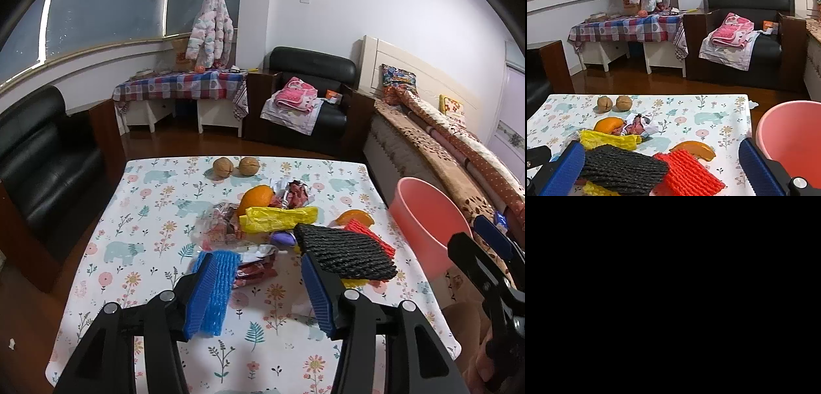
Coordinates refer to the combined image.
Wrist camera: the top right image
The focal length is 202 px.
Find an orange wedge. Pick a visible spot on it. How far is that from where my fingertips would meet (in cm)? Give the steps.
Where the fingertips would meet: pixel (663, 140), depth ~ 12.9 cm
Orange wedge: pixel (695, 148), depth ~ 28.9 cm
Forward = object depth - fingertip depth = 28.9 - 12.9 = 16.0 cm
Right of the fingertips ~ 4.9 cm
Down from the fingertips ~ 5.9 cm
Straight-line distance = sqrt(forward**2 + right**2 + down**2) = sqrt(16.0**2 + 4.9**2 + 5.9**2) = 17.7 cm
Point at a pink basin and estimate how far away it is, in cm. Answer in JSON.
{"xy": [815, 146], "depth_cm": 30.9}
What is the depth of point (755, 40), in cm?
128.1
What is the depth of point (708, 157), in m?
0.283
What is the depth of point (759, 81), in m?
1.333
